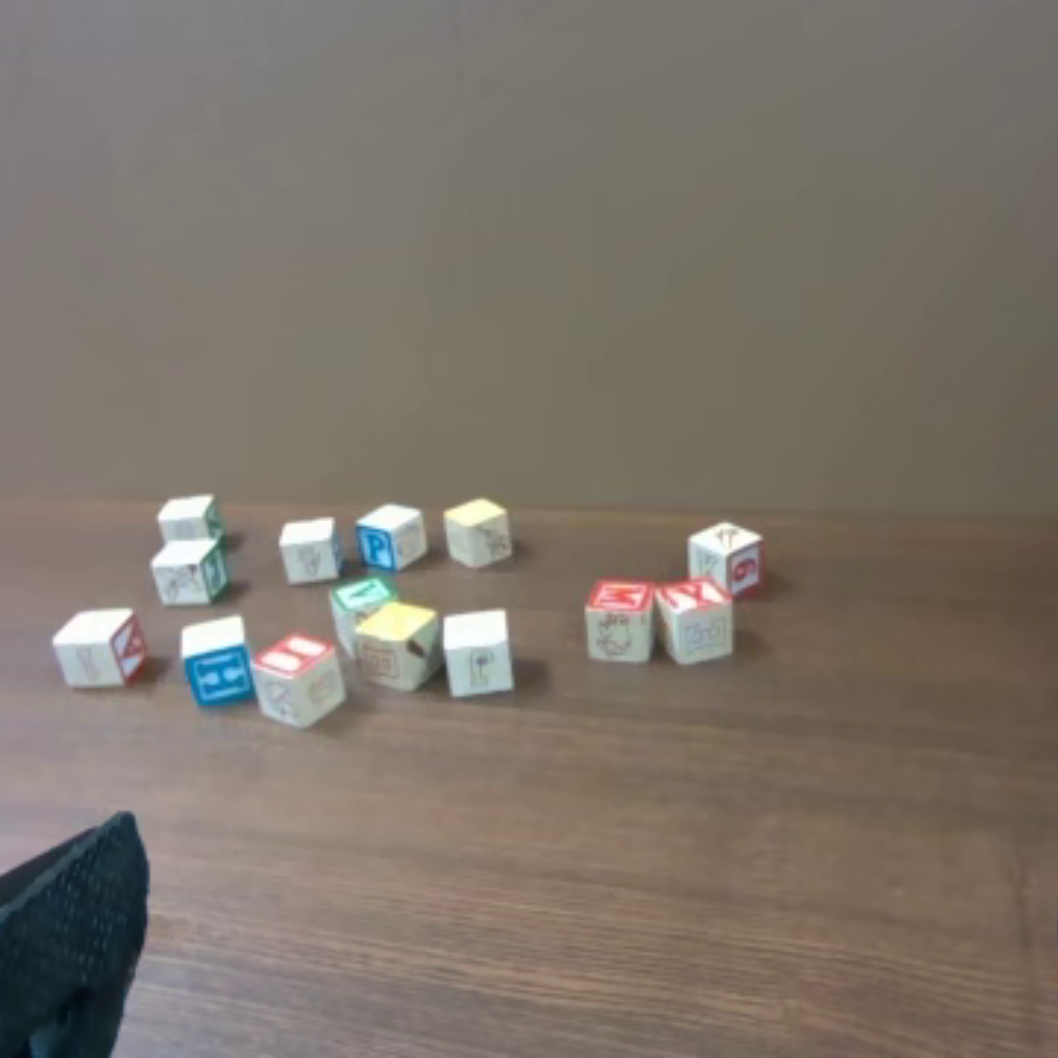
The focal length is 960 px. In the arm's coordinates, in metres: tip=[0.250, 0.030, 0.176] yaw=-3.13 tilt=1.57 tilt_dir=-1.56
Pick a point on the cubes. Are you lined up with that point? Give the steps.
Cubes: at (480, 648)
Where the gripper would land if lowered vertically: below the image
Offset right in the image ~ -0.070 m
Offset up in the image ~ 0.314 m
Image right, in the arm's axes = (cos(yaw), sin(yaw)) = (cos(-3.13), sin(-3.13)) = (-1.000, -0.012)
Image up, in the arm's axes = (-sin(yaw), cos(yaw)) = (0.012, -1.000)
Move = offset right * image right + offset up * image up = -0.070 * (-1.000, -0.012) + 0.314 * (0.012, -1.000) = (0.074, -0.313) m
Target = tip + move = (0.250, 0.030) + (0.074, -0.313) = (0.324, -0.283) m
Distance to move = sqrt(0.074**2 + (-0.313)**2) = 0.322 m
Lined up (within 0.02 m)? 0.322 >= 0.02, so no
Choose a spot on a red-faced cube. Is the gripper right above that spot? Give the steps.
Red-faced cube: at (301, 683)
Where the gripper would land if lowered vertically: below the image
Offset right in the image ~ -0.152 m
Offset up in the image ~ 0.296 m
Image right, in the arm's axes = (cos(yaw), sin(yaw)) = (cos(-3.13), sin(-3.13)) = (-1.000, -0.012)
Image up, in the arm's axes = (-sin(yaw), cos(yaw)) = (0.012, -1.000)
Move = offset right * image right + offset up * image up = -0.152 * (-1.000, -0.012) + 0.296 * (0.012, -1.000) = (0.156, -0.294) m
Target = tip + move = (0.250, 0.030) + (0.156, -0.294) = (0.406, -0.264) m
Distance to move = sqrt(0.156**2 + (-0.294)**2) = 0.333 m
Lined up (within 0.02 m)? 0.333 >= 0.02, so no
